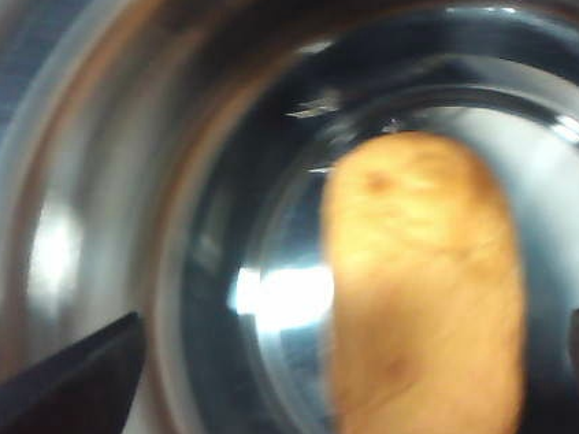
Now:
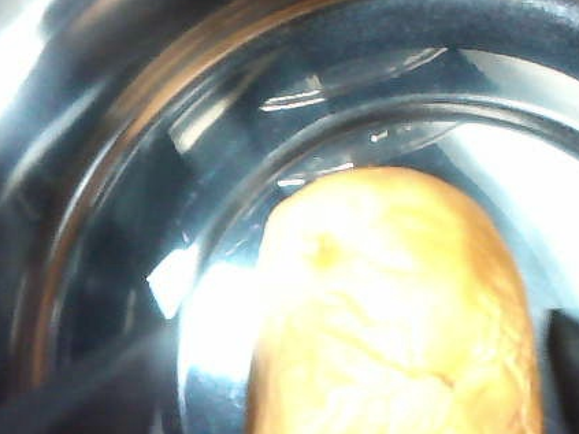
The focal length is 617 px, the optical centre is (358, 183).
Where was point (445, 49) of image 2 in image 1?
[441, 52]
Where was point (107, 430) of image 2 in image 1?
on the gripper
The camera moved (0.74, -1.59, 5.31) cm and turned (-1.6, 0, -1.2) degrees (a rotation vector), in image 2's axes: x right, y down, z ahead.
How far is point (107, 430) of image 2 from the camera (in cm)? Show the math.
In image 1: it moves with the camera, so can't triangulate
Estimated depth ≈ 9.4 cm
